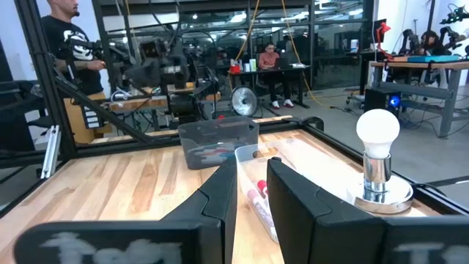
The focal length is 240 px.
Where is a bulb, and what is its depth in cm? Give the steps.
Location: (378, 127)
Edge pixels: (366, 152), (386, 111)
Span in the image = √((386 − 366)² + (152 − 111)²) = 46 px
Actual span ≈ 7.1 cm
Distance = focal length × actual span ÷ span in the image = 240 × 7.1 ÷ 46 = 37.0 cm
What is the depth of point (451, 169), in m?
2.10
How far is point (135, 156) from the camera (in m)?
0.68
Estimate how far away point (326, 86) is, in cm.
446.2
